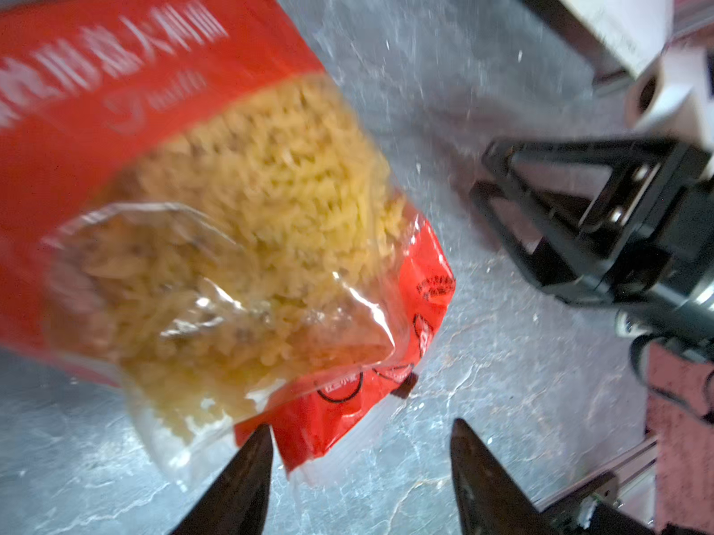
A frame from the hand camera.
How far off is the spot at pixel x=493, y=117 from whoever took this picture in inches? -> about 10.7 inches
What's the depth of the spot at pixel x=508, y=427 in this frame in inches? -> about 11.6 inches
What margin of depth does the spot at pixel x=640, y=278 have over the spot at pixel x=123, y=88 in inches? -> about 1.6 inches
